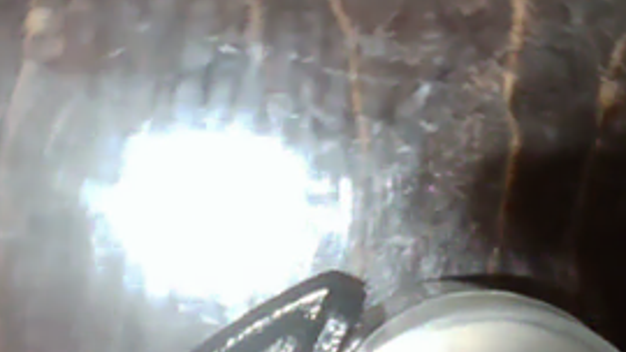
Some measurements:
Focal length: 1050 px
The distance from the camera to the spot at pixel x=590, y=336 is 19.7 cm.
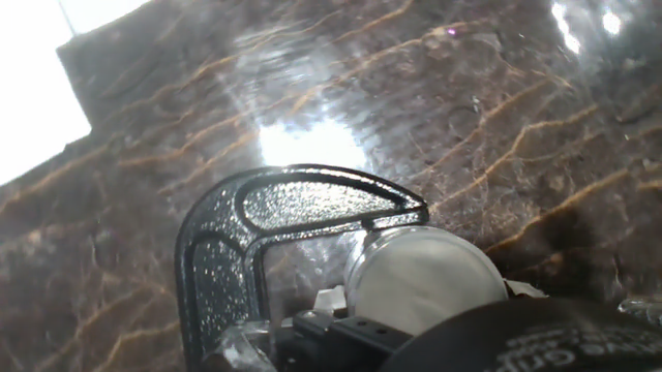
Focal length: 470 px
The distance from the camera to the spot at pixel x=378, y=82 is 27.1 cm.
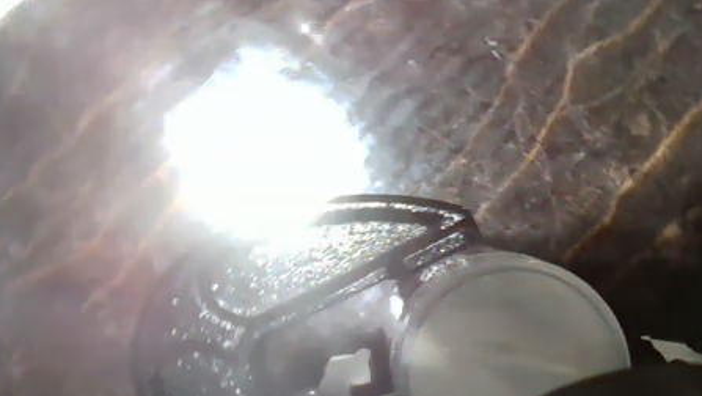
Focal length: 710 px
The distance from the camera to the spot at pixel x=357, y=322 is 27.2 cm.
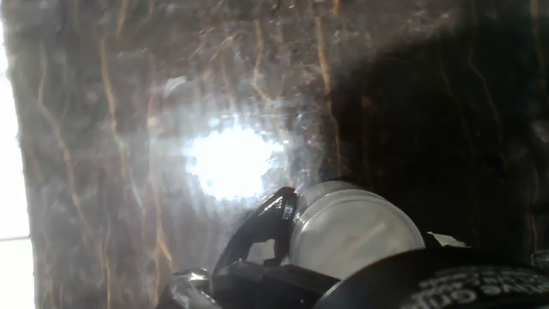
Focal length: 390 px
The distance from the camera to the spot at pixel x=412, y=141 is 26.6 cm.
